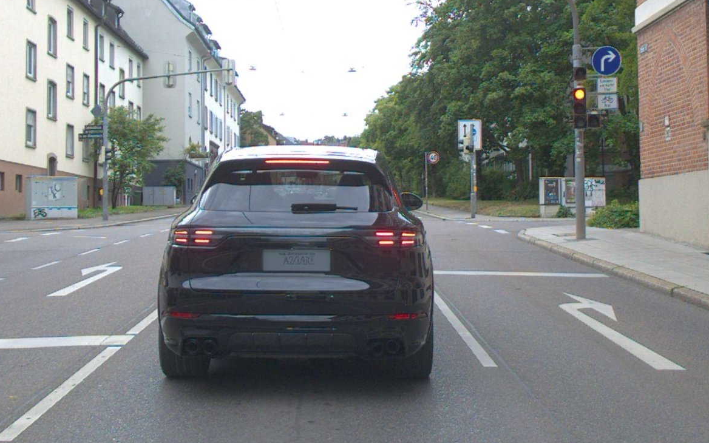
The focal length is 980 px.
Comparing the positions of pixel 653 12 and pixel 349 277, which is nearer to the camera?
pixel 349 277

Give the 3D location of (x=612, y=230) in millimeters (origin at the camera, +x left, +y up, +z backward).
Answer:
(-5783, -203, -21977)

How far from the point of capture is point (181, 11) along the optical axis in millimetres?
70724

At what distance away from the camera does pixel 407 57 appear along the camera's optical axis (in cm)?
6426

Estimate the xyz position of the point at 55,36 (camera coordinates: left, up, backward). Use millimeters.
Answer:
(14550, 8587, -47389)

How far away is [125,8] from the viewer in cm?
6904

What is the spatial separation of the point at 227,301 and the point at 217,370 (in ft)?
3.16

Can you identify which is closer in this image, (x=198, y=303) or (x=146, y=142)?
(x=198, y=303)

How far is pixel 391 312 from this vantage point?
654cm

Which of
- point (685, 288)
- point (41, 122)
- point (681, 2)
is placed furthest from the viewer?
point (41, 122)

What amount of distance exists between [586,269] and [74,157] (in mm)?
39257

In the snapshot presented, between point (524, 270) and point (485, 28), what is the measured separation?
3059 cm

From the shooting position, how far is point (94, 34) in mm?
54775

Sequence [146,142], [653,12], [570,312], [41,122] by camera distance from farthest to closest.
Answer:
[146,142] → [41,122] → [653,12] → [570,312]

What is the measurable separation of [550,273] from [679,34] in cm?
632

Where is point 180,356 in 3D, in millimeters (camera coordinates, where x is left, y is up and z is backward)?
(1227, -907, -7001)

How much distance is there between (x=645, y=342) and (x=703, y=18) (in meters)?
10.0

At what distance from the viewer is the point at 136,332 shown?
9.23 meters

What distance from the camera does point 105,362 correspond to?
308 inches

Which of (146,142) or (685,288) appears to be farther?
(146,142)

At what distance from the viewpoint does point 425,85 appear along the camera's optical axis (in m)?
56.8

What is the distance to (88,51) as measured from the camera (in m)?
53.3

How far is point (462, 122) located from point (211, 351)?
3704 centimetres
